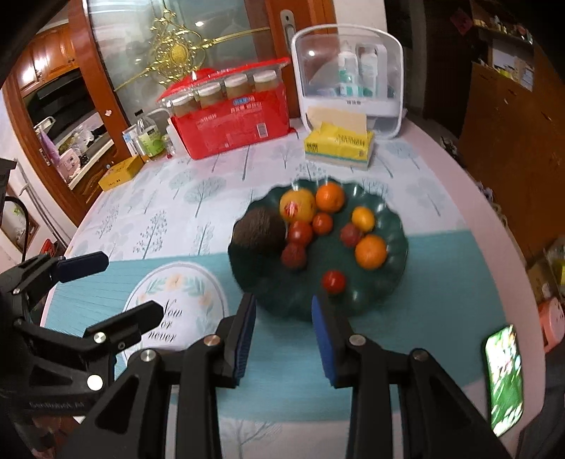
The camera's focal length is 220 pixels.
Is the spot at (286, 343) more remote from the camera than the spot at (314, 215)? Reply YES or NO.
NO
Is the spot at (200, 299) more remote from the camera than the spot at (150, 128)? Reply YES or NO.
NO
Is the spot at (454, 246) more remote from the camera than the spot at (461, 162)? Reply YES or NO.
NO
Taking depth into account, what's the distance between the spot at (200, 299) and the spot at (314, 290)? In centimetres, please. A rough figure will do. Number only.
15
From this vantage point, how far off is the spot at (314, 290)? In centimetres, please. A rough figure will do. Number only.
25
